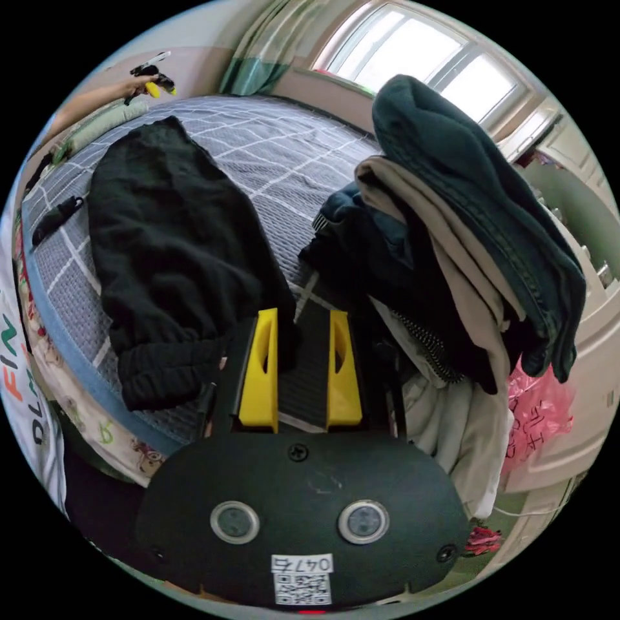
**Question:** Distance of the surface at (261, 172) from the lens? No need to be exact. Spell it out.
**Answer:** Thirty-three centimetres.

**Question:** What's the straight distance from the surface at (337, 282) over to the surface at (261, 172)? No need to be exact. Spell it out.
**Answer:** Thirty-two centimetres.

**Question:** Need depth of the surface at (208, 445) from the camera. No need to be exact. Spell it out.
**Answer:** Four centimetres.

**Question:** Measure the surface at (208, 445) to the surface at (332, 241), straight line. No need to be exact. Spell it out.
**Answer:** Twenty centimetres.

